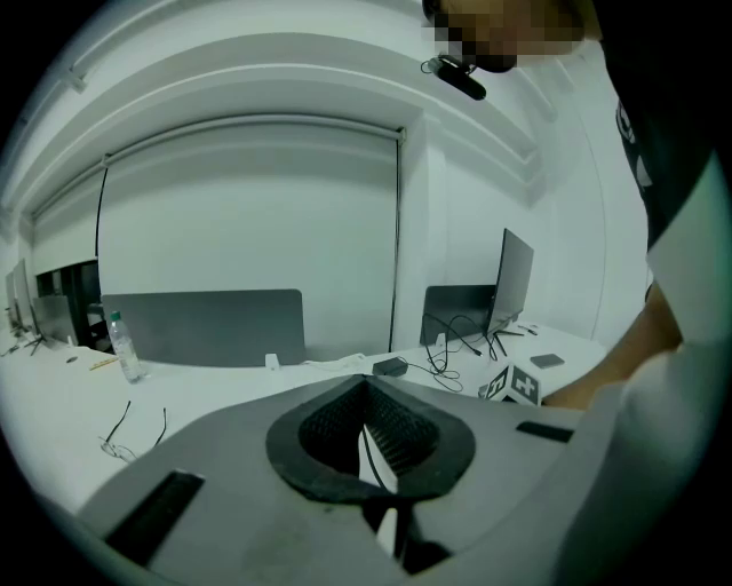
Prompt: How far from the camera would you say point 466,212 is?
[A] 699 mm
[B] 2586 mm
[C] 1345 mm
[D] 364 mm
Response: [A]

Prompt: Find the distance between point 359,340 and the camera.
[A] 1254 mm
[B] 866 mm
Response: [B]

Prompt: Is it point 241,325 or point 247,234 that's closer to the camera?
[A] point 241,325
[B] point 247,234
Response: [A]

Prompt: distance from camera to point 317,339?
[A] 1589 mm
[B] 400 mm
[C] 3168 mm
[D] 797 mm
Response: [D]

